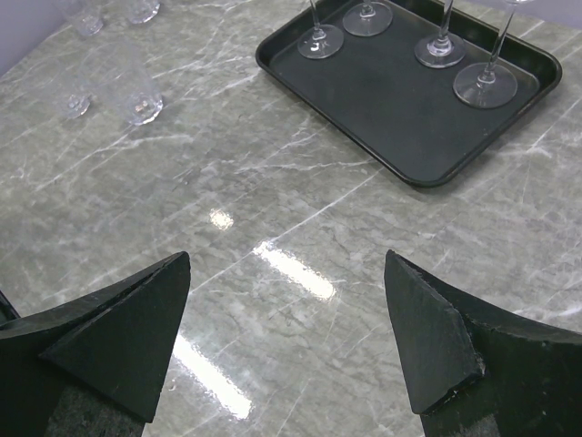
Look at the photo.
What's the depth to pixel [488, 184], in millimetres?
388

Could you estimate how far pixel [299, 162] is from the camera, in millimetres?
450

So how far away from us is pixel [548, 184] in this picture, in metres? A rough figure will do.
0.37

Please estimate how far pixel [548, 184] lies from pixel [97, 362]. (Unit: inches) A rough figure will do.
17

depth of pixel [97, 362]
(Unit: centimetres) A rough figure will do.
8

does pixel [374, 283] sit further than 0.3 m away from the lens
Yes

